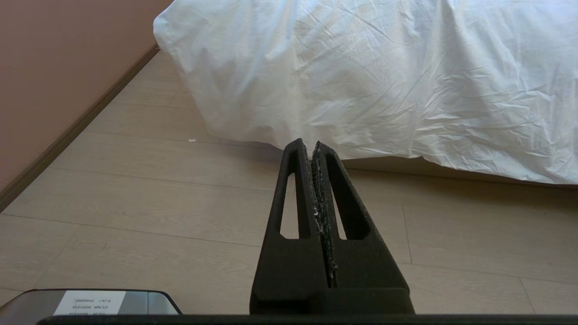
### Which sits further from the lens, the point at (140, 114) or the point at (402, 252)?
point at (140, 114)

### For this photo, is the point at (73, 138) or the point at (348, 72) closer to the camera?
point at (348, 72)

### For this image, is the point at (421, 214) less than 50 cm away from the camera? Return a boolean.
false

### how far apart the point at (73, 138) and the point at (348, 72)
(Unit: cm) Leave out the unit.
107.5

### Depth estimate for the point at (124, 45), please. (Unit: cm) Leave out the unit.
134.4

